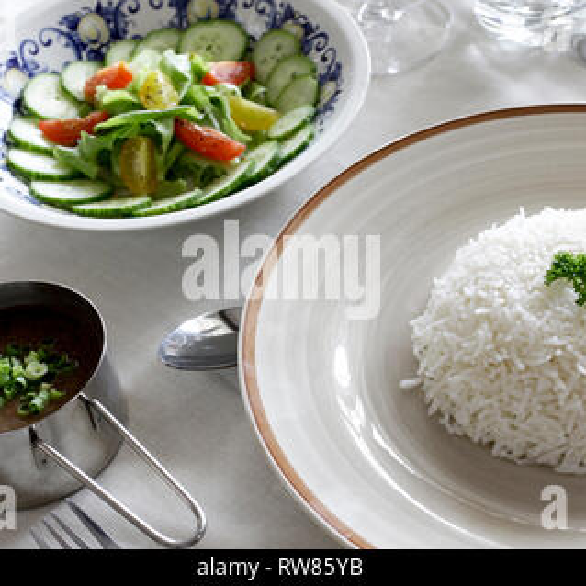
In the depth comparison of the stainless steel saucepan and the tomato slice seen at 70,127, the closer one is the stainless steel saucepan.
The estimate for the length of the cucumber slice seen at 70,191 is 4 centimetres.
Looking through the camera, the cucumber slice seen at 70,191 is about 64 centimetres away.
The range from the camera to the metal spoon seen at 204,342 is 58 centimetres.
